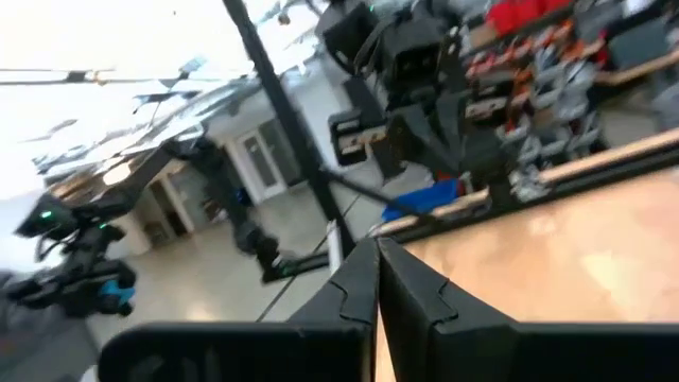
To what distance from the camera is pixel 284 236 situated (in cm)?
430.4

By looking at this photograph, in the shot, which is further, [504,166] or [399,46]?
[504,166]

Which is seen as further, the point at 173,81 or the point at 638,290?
the point at 173,81

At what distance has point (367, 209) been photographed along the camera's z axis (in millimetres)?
4026

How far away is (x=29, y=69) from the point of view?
401.9 cm

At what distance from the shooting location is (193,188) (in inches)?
213.88

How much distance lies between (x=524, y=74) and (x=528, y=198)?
5.736 ft

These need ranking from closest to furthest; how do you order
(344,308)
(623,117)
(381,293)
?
1. (344,308)
2. (381,293)
3. (623,117)

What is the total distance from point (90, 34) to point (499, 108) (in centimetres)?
523.7

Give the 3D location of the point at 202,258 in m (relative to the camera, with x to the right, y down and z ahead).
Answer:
(-2.198, 1.020, 5.429)

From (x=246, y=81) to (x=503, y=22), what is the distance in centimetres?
436.9

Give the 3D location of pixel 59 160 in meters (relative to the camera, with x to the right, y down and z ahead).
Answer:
(-3.836, -0.451, 4.652)

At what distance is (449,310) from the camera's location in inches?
2.40

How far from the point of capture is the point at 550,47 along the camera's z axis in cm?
198.7

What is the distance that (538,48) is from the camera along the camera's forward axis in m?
2.00

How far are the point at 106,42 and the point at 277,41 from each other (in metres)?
2.19

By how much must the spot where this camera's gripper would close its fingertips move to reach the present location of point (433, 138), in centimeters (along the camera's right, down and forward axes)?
(7.0, -6.7, 19.3)

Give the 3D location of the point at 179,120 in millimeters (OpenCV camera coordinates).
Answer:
(-2537, -1153, 5393)

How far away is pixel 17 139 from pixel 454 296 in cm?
594.8

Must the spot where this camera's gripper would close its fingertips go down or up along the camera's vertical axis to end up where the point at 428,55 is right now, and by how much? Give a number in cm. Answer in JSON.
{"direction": "up", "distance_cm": 14.3}

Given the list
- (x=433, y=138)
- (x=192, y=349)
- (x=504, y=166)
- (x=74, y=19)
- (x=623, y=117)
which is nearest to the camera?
(x=192, y=349)

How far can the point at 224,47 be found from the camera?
5.07m

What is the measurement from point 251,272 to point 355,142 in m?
4.18

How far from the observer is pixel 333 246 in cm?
79.0

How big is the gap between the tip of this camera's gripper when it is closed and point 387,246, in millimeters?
14

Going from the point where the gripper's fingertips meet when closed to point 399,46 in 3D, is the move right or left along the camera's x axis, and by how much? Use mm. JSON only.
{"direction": "right", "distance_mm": 42}

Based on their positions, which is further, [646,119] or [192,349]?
[646,119]
